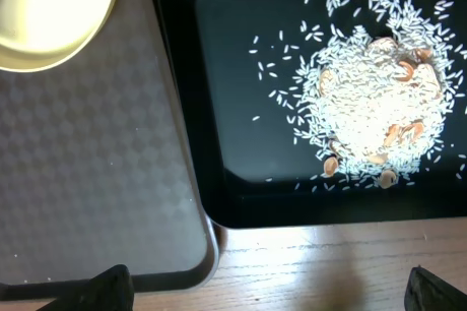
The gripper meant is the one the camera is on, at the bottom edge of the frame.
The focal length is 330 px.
In the gripper frame, how far must I translate up or down so I'm aligned with the yellow plate near 41,25 in cm? Number only. Count up as positive. Answer: 7.1
What lateral offset separates the yellow plate near 41,25 from the gripper's fingertips in cm? Number only. Count left as positive. Answer: 18.1
How far is the black tray near 244,151 from where the fingertips are in cm? Number only. Answer: 18.7
Tell me whether the jaws would still fall short of the yellow plate near 41,25 once pushed 38 centimetres along their axis. Answer: no
